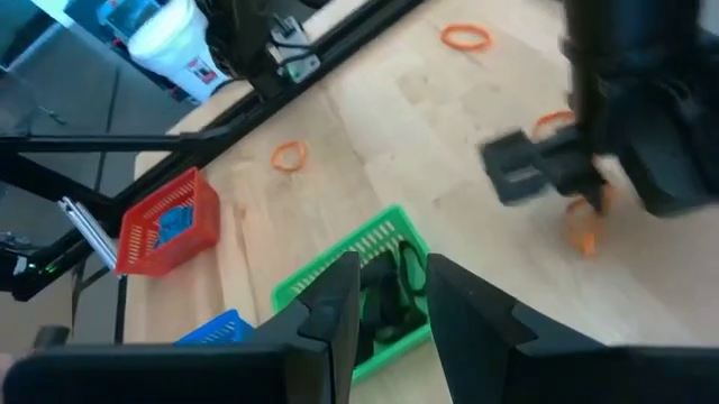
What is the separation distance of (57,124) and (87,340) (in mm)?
3046

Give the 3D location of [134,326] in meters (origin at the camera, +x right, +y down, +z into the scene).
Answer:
(-0.322, 0.173, 0.514)

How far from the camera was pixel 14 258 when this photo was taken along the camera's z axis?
662 millimetres

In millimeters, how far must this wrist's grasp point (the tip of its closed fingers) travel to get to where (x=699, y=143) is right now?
169

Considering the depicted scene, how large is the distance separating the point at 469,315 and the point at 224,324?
35.1 cm

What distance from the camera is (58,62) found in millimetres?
4791

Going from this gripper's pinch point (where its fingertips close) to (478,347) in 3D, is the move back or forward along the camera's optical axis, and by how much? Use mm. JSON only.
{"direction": "back", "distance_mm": 39}

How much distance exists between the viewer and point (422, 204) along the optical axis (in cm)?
38.3

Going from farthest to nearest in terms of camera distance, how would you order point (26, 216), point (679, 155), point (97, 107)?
point (97, 107), point (26, 216), point (679, 155)

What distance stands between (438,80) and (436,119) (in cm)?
6.3

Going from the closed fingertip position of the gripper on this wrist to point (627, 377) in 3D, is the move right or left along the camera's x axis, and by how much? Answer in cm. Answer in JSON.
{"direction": "right", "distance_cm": 1.7}

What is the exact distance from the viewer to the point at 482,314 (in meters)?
0.068

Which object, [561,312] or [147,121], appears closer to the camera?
[561,312]

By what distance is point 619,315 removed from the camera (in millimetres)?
262

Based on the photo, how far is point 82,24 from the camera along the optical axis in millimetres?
2039

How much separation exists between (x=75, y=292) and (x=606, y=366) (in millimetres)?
2838

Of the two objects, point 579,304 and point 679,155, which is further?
point 579,304

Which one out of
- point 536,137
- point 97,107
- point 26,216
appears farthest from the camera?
point 97,107

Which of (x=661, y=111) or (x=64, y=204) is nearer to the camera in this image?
(x=661, y=111)

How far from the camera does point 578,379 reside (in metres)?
0.044

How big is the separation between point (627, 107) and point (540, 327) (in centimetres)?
18.3

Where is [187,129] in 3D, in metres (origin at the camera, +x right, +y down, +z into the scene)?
(-0.334, -0.145, 0.698)

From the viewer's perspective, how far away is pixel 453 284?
3.27 inches

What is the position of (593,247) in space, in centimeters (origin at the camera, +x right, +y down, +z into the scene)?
(18.7, 3.4, 29.0)

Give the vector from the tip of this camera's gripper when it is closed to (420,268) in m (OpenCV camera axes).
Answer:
(0.045, 0.040, 0.224)

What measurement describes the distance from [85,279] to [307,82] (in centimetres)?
239.5

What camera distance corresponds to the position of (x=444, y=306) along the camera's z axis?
3.46 inches
